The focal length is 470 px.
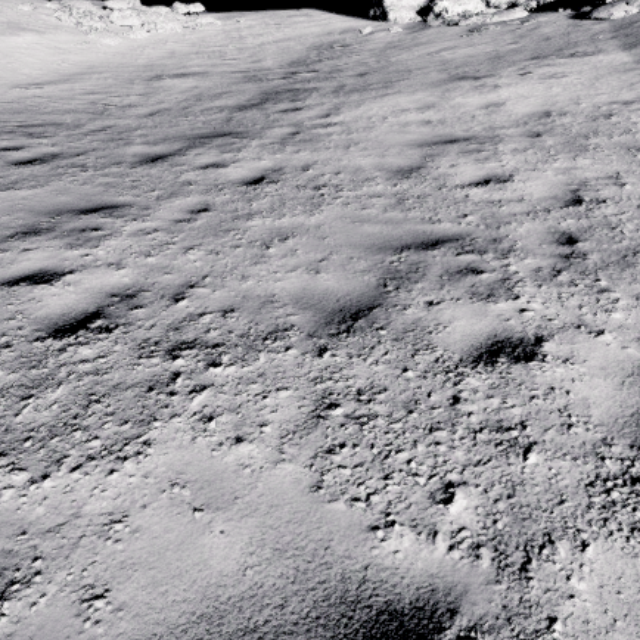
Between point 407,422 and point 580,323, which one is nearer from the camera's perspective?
point 407,422

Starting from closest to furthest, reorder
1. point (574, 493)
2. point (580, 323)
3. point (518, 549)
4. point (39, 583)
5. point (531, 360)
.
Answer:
1. point (39, 583)
2. point (518, 549)
3. point (574, 493)
4. point (531, 360)
5. point (580, 323)

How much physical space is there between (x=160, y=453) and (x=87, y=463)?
1.30 ft

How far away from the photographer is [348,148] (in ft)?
27.7

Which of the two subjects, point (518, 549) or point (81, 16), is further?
point (81, 16)

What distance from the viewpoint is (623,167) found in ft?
23.9

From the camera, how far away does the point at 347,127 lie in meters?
9.69

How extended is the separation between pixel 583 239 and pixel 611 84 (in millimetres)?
7424

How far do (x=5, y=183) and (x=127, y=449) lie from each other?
20.5 ft

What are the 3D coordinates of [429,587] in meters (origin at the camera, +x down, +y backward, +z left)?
(1.17, -1.99, -0.47)

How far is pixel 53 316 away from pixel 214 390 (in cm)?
176

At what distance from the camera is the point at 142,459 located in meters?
2.46

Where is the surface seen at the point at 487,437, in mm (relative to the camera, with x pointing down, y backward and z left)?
(694, -2783, -950)

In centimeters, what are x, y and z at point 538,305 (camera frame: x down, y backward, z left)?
(-8, -406, -173)

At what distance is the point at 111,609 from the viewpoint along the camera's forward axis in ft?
5.82

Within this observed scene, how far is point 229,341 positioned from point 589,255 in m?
3.59

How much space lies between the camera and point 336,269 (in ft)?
15.1

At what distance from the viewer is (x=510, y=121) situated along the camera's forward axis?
31.3 ft

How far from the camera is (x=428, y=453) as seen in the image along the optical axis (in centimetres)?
265

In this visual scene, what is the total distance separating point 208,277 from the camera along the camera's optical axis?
440 cm

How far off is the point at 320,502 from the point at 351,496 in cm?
17

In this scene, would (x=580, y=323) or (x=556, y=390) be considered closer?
(x=556, y=390)

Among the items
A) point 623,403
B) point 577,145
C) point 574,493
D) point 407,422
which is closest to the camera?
point 574,493
